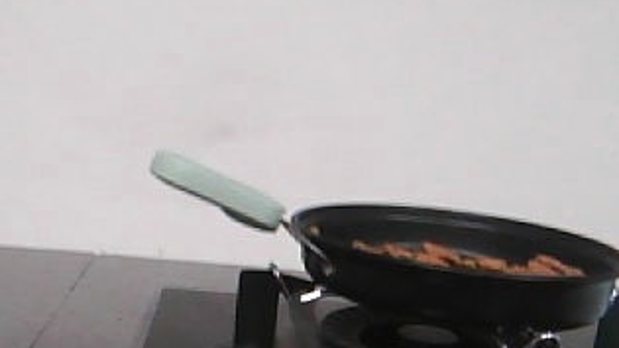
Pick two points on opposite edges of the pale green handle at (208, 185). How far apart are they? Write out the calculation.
Physical span ≈ 6.3 cm
Opposite edges: (153, 157), (281, 222)
Span in pixels = sqrt((281 - 153)^2 + (222 - 157)^2) = 144 px
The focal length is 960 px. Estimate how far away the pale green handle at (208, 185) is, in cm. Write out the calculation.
Depth = focal length * physical span / span in pixels = 960 * 6.3 / 144 = 42.0 cm
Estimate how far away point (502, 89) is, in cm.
73.6
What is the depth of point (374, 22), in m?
0.724
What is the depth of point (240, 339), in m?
0.467
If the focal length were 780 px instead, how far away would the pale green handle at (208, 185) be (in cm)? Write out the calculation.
Depth = focal length * physical span / span in pixels = 780 * 6.3 / 144 = 34.1 cm
